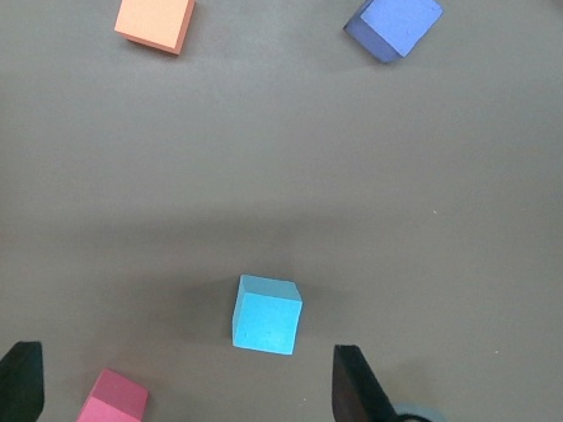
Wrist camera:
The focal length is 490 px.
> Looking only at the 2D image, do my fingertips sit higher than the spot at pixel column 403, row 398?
yes
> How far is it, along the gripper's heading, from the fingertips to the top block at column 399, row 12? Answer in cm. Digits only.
31.6
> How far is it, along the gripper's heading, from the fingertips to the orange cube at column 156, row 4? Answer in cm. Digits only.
30.8
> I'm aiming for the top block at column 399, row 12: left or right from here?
right
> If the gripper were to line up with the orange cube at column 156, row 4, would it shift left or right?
left
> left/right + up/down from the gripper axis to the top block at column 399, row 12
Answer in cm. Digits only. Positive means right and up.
[17.8, 18.4]
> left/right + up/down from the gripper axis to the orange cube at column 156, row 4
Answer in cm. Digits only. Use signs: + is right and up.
[-5.0, 18.9]
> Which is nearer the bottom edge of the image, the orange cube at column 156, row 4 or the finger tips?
the finger tips
